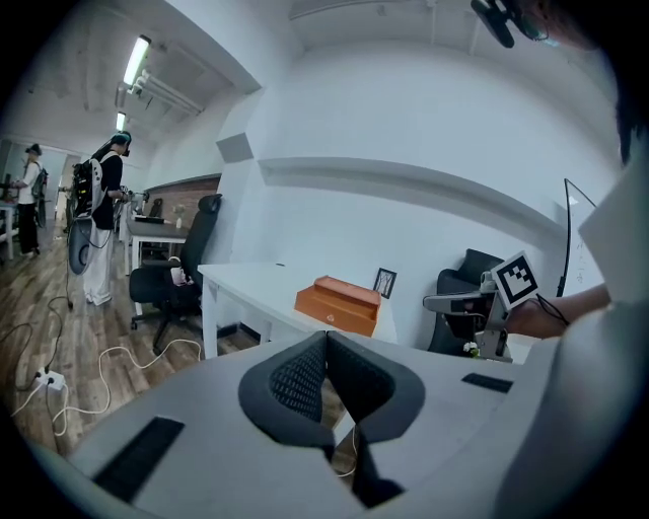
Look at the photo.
What depth does the camera see point column 277, row 127 at? Answer: 1053 mm
Point column 263, row 215 vs point column 387, row 265: is the first one nearer the camera? Answer: no
Give an estimate of the distance between point column 277, row 127 and point column 340, row 265. Answer: 1301 mm
I need the actual distance from point column 277, row 139 to point column 390, row 282, not the on-screen one. Answer: 1382 mm
Could you figure out which of point column 277, row 139 and point column 390, row 282 is farther away? Answer: point column 277, row 139
Which one is less deep in the scene, point column 340, row 265 or point column 265, row 255? Answer: point column 340, row 265
